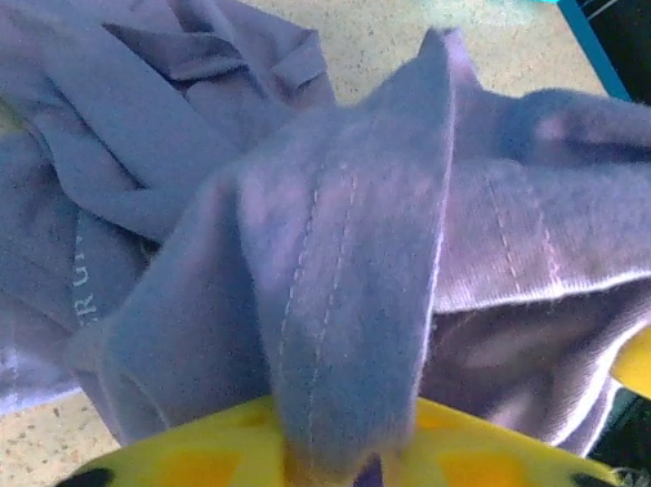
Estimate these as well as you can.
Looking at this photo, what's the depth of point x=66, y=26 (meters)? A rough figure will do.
0.25 meters

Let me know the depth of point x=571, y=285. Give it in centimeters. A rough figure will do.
8 centimeters

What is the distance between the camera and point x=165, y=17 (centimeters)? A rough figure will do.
33 centimeters

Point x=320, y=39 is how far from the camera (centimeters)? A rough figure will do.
39 centimeters

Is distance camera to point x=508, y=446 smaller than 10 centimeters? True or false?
true

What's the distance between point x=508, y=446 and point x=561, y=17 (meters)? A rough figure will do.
0.66 meters

